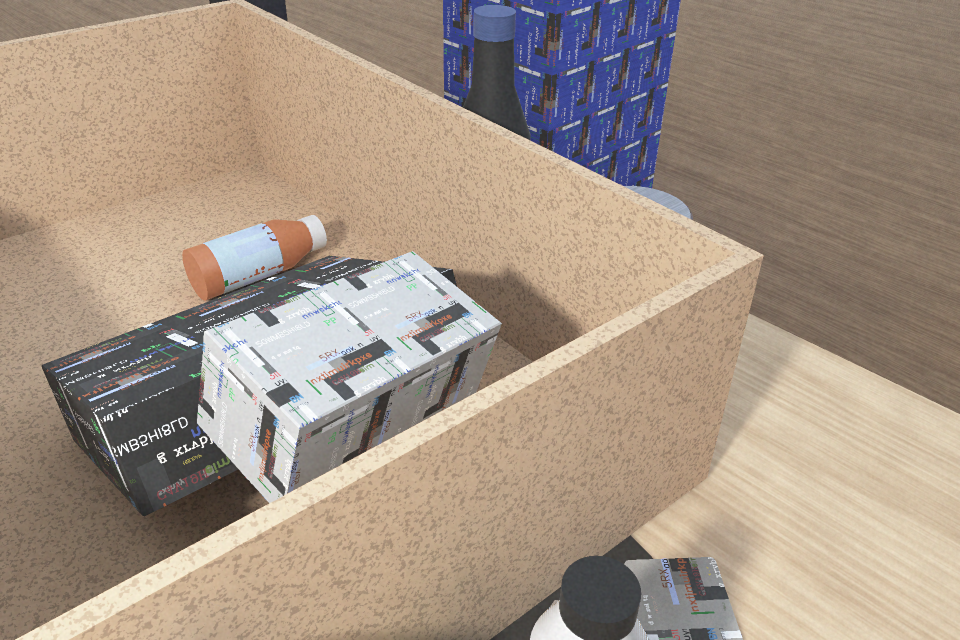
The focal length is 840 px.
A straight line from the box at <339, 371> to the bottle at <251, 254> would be 344 mm long.
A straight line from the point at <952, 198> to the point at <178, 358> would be 2316 mm long.
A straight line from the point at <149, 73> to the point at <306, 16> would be 2914 mm long.
